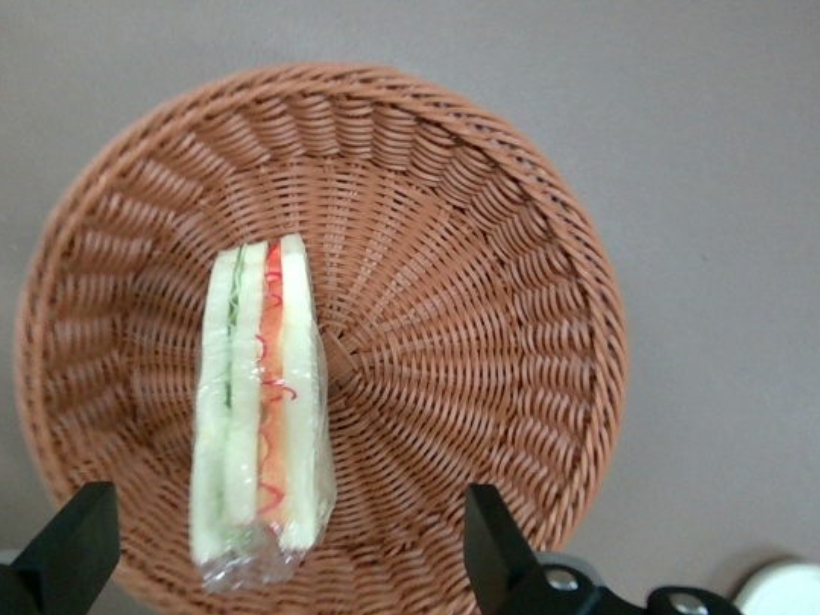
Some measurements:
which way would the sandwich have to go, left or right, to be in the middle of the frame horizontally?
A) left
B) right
B
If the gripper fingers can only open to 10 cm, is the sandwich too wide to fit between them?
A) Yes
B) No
B
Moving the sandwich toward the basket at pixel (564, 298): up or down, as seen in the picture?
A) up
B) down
A
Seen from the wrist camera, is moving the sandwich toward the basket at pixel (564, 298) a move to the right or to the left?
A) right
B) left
A
